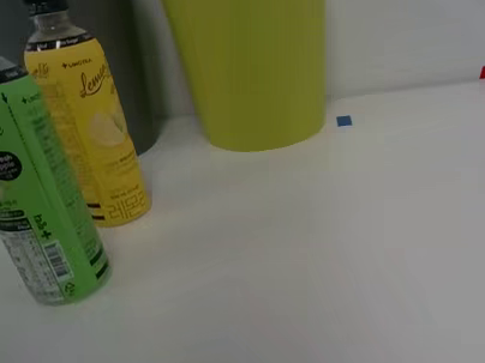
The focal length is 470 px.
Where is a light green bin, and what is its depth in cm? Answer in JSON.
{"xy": [252, 34], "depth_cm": 48.9}
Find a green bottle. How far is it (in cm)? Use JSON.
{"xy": [46, 206], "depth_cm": 31.6}
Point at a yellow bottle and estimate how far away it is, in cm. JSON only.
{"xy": [88, 134], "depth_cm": 40.1}
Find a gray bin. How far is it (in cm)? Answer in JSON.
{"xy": [135, 62], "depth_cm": 56.9}
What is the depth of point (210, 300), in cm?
34.5
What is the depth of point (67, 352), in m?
0.315
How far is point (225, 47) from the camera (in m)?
0.498
